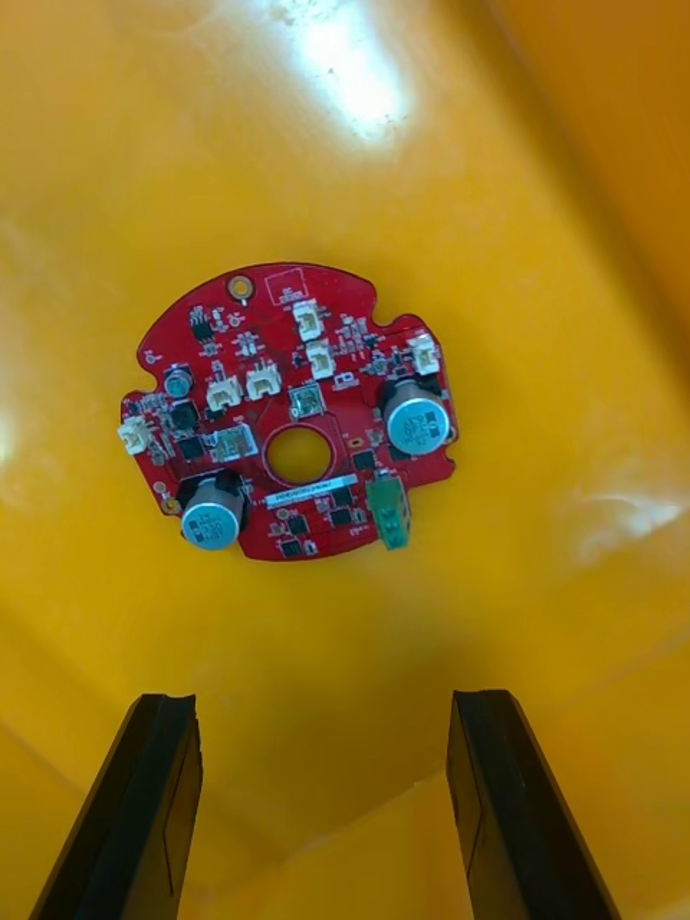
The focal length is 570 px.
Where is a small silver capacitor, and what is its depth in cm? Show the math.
Position in the image: (413, 420)
Edges: (385, 402), (446, 440)
Span in pixels = √((446 − 385)² + (440 − 402)²) = 72 px
True span ≈ 1.8 cm
Depth = focal length × true span / span in pixels = 570 × 1.8 / 72 = 14.2 cm
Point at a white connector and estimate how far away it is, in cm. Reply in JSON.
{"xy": [308, 321], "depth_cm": 14.5}
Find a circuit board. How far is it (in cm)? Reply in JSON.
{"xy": [226, 368], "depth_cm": 15.1}
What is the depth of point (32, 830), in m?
0.200
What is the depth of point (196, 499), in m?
0.154
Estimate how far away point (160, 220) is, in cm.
15.2
